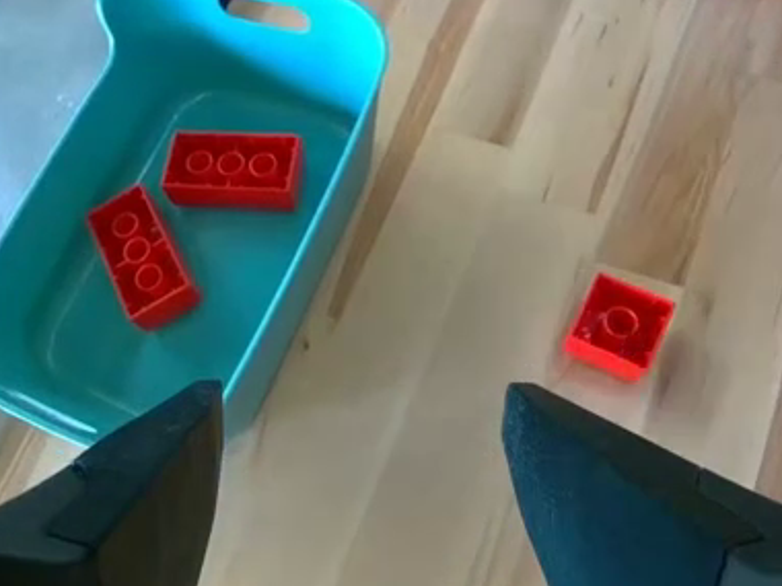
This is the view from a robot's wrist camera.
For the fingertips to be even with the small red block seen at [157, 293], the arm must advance 189 millimetres.
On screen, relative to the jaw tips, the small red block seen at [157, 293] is higher.
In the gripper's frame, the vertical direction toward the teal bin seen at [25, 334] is down.
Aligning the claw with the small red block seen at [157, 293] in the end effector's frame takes 83 millimetres to the left and 45 millimetres down.
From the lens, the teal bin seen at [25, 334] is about 313 millimetres away.
